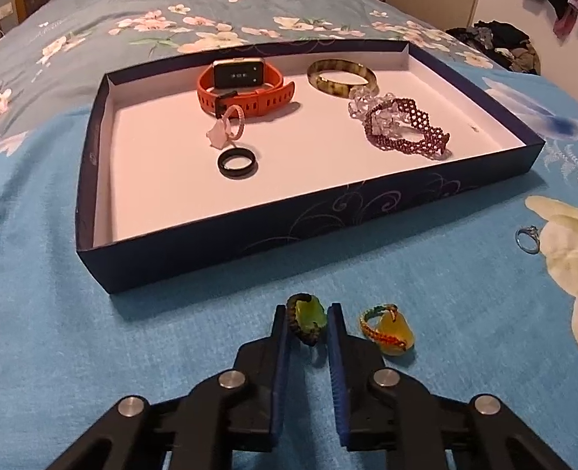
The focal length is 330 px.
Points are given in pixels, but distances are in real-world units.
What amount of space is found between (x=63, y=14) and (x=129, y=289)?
144.7 cm

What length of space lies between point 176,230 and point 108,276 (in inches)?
1.52

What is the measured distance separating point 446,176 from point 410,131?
0.077 m

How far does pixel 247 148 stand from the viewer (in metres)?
0.201

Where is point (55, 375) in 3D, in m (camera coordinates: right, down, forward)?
(-0.100, 0.059, 0.105)

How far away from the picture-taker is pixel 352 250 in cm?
15.7

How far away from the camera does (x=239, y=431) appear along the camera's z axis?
65mm

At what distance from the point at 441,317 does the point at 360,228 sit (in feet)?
0.198

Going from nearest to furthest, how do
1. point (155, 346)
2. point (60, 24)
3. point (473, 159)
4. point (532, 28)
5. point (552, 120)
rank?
point (155, 346) → point (473, 159) → point (552, 120) → point (60, 24) → point (532, 28)

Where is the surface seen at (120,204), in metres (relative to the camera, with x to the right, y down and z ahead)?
(-0.094, -0.016, 0.168)

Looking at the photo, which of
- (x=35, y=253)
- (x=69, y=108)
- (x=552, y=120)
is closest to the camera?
(x=35, y=253)

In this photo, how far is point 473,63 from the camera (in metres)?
0.618

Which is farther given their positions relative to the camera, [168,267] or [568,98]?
[568,98]

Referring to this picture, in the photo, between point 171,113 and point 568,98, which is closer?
point 171,113

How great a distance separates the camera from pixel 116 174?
0.183m

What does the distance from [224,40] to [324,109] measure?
0.357 metres

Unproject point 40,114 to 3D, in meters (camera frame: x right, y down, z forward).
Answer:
(-0.341, -0.160, 0.335)

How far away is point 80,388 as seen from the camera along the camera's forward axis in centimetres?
10.5

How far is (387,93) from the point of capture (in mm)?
243

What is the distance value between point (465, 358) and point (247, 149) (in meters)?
0.167

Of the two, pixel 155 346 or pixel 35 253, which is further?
pixel 35 253

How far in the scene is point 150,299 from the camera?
135 millimetres

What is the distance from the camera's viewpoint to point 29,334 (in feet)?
0.376
